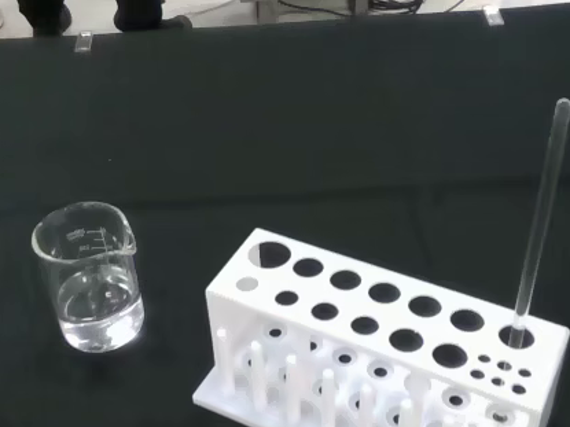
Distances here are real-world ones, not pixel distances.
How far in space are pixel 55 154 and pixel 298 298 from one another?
1.309ft

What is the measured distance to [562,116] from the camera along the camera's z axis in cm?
44.3

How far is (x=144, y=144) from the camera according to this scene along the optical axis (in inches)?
33.97

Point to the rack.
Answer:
(382, 371)

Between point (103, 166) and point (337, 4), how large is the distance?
81.16 inches

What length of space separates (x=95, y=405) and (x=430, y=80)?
529mm

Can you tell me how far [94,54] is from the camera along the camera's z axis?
101.4cm

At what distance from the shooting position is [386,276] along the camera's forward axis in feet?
1.880

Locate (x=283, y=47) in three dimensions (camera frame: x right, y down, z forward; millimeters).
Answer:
(-2, -200, 1007)

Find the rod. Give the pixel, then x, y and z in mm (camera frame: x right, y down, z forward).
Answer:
[540,218], at (146, 3, 481)

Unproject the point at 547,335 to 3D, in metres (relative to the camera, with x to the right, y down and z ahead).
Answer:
(0.164, 0.077, 0.528)

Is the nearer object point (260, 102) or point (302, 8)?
point (260, 102)

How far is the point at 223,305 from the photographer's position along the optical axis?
577 millimetres

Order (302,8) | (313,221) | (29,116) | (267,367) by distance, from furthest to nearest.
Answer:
(302,8) → (29,116) → (313,221) → (267,367)

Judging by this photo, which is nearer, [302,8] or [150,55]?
[150,55]

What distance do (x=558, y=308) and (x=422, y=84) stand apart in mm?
348

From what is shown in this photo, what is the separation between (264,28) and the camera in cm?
104.6

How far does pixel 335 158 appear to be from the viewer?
0.831m

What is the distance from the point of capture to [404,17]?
1.054m
